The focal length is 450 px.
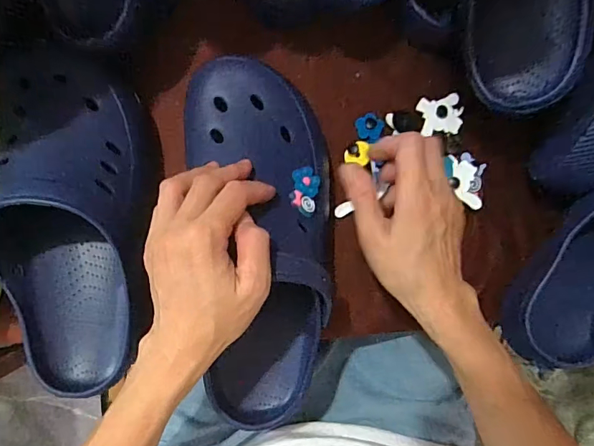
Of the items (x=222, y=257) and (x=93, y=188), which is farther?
(x=93, y=188)

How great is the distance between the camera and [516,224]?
0.442 meters

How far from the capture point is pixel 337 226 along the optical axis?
0.423m

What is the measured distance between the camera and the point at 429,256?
0.331 m

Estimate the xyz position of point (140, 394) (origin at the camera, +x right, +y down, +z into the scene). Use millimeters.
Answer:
(-103, 112, 280)

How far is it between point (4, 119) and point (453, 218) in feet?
1.156

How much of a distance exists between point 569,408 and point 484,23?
87.8 centimetres

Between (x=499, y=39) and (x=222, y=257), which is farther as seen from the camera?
(x=499, y=39)

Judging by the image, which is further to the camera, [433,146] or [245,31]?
[245,31]

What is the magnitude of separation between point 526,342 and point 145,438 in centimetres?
32.2

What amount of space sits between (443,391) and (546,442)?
0.423 ft

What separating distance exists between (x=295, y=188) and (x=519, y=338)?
0.783 ft

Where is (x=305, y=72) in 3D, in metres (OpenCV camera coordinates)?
(0.006, -0.139, 0.454)

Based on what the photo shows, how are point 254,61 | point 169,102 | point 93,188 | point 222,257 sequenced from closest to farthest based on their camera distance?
point 222,257
point 93,188
point 254,61
point 169,102

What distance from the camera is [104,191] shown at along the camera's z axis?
1.133ft

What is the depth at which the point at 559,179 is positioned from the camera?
0.398m

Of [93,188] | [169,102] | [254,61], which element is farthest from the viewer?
[169,102]

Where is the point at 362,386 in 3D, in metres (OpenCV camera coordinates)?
(0.070, 0.179, 0.477)

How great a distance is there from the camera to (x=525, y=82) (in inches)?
15.25

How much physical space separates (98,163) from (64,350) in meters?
0.159

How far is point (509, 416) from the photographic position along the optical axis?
0.336m

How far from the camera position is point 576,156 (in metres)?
0.385

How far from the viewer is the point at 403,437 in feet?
1.513
